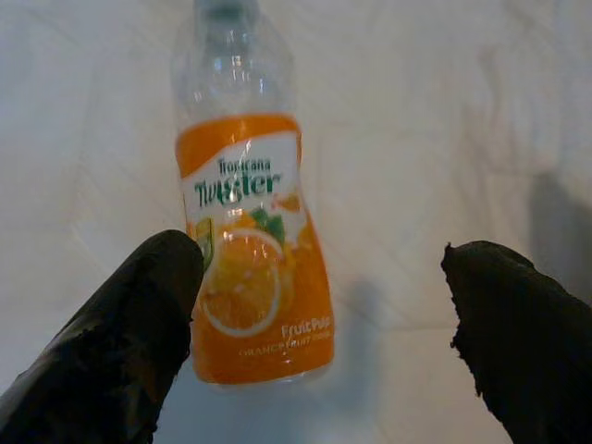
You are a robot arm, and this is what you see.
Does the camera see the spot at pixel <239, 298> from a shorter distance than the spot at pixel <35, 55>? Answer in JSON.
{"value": true}

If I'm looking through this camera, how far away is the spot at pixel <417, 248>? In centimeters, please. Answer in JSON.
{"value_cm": 22.6}

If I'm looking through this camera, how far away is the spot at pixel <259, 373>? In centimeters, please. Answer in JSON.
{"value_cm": 14.1}

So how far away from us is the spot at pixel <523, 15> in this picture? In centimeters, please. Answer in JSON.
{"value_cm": 32.3}

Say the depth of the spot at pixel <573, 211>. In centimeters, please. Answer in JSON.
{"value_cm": 26.9}

